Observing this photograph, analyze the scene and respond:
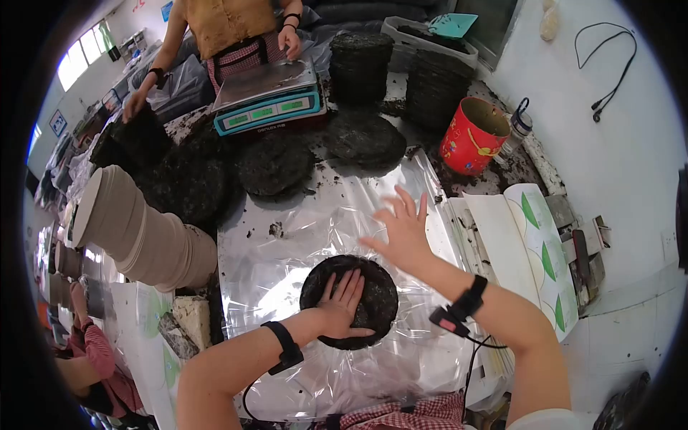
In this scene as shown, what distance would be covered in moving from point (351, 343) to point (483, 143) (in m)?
0.552

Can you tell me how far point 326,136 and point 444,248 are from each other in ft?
1.438

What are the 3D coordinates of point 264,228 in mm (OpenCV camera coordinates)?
(-238, 26, 515)

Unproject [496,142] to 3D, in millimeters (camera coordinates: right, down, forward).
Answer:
(351, -196, 461)

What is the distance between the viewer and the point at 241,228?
51.9cm

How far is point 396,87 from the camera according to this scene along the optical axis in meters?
0.795

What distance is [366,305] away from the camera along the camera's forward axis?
0.420m

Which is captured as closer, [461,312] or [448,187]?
[461,312]

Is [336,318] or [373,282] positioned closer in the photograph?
[336,318]

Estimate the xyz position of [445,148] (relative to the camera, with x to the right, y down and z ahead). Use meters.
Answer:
(0.260, -0.212, 0.604)

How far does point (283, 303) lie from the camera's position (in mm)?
456

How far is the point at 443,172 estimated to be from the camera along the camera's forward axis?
23.98 inches

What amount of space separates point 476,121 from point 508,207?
303 mm

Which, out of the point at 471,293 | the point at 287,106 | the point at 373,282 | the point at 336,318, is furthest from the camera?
the point at 287,106

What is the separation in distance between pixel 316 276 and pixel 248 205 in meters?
0.356

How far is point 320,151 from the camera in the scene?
0.627 m

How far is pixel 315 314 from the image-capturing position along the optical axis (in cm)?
33.2

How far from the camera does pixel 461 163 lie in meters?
0.580

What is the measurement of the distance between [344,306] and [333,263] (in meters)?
0.090

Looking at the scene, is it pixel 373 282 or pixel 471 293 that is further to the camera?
pixel 373 282

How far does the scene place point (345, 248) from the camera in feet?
1.338

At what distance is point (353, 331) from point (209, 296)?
0.378m

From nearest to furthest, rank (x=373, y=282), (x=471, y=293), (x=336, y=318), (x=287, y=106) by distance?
(x=471, y=293), (x=336, y=318), (x=373, y=282), (x=287, y=106)
